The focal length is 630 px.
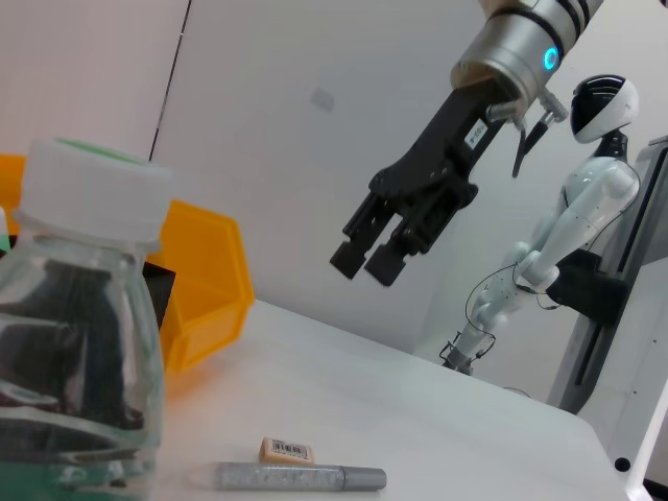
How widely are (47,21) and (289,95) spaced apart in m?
0.297

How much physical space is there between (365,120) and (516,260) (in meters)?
1.326

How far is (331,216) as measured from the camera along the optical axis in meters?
0.792

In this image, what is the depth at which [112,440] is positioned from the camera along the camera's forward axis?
0.147 meters

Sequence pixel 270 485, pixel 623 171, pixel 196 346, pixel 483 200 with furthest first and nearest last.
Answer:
pixel 483 200 > pixel 623 171 > pixel 196 346 > pixel 270 485

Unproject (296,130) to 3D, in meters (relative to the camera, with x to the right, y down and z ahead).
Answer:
(-0.037, -0.151, 0.786)

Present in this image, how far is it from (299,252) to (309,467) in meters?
0.433

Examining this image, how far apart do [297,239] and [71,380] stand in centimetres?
66.1

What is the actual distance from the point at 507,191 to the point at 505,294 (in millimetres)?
667

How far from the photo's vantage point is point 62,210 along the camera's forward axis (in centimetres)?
13.5

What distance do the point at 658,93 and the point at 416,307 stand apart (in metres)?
1.997

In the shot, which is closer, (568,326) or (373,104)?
(373,104)

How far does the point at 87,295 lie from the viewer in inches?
5.61

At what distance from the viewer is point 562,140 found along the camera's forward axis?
2368 millimetres

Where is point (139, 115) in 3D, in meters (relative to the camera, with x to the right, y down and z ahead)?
(-0.224, -0.165, 0.765)

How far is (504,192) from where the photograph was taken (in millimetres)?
2412

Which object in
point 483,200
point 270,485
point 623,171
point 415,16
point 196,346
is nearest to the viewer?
point 270,485

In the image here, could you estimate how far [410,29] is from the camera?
29.47 inches

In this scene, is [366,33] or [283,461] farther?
[366,33]

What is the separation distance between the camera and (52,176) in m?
0.134

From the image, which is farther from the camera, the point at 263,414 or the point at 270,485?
the point at 263,414

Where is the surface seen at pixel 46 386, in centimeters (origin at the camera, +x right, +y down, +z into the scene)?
(-6.2, 2.9, 14.1)

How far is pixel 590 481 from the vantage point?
1.754 ft
